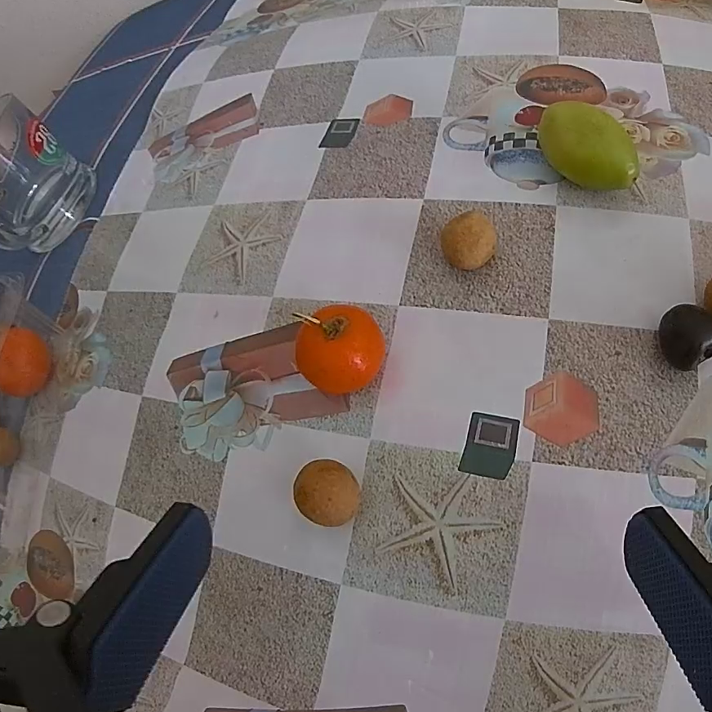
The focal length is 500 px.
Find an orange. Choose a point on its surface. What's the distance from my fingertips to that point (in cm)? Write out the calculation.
Where the fingertips would meet: pixel (412, 490), depth ≈ 13.1 cm
Orange: pixel (339, 343), depth ≈ 19.0 cm
Ahead = object depth - fingertip depth = 19.0 - 13.1 = 5.9 cm
Right of the fingertips ≈ -2.8 cm
Down from the fingertips ≈ -4.1 cm
Total distance = sqrt(ahead^2 + right^2 + down^2) = sqrt(5.9^2 + (-2.8)^2 + (-4.1)^2) = 7.7 cm
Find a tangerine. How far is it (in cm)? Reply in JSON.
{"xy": [21, 369], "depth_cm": 24.1}
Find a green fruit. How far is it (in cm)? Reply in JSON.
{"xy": [589, 148], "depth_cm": 19.9}
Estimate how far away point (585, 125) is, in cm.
19.9
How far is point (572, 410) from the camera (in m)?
0.190
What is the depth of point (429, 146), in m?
0.256
